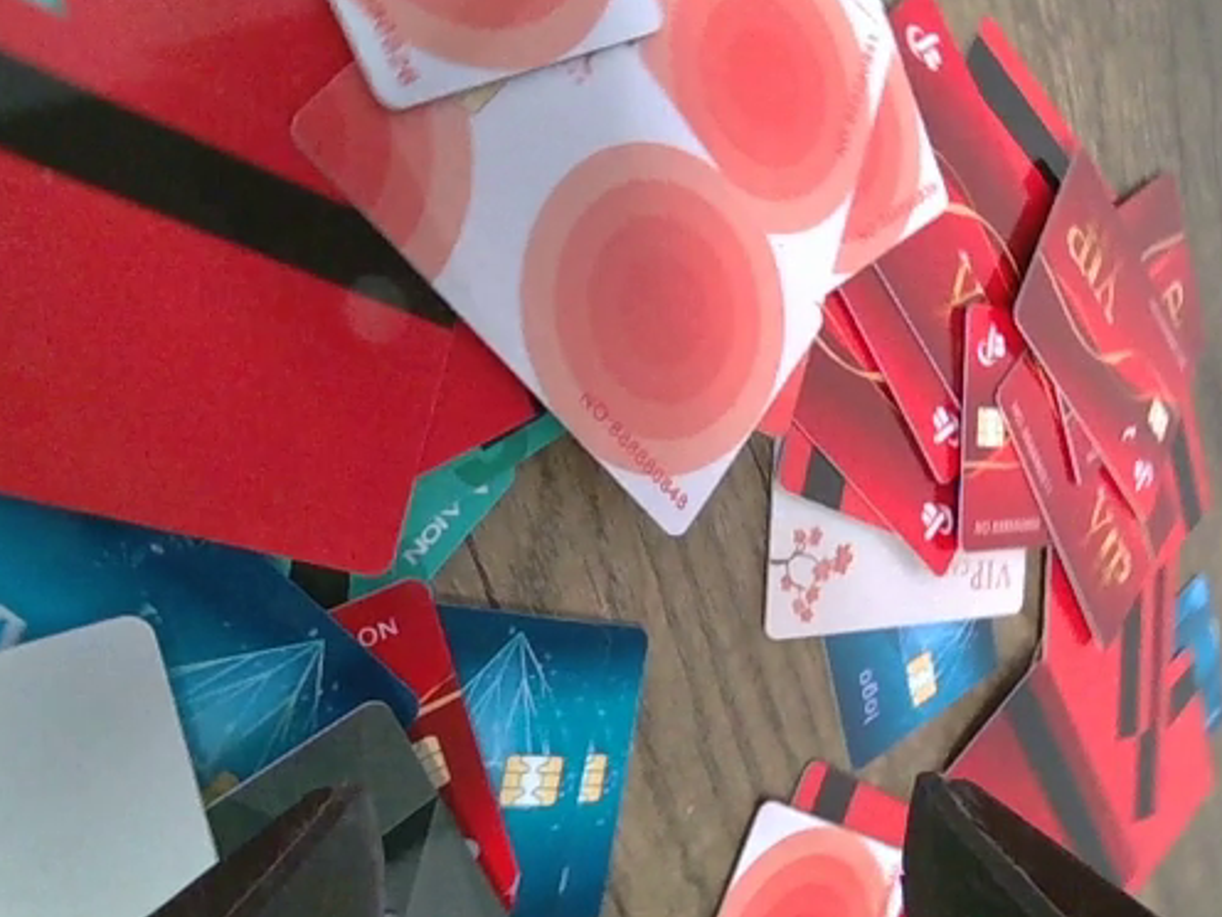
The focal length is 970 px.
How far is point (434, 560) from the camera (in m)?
0.146
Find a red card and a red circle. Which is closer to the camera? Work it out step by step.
Red card: pixel (395, 622), depth ≈ 13.7 cm
Red circle: pixel (654, 289), depth ≈ 16.0 cm
Comparison: 13.7 < 16.0
Answer: red card
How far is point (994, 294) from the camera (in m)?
0.218
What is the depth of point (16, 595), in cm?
10.8
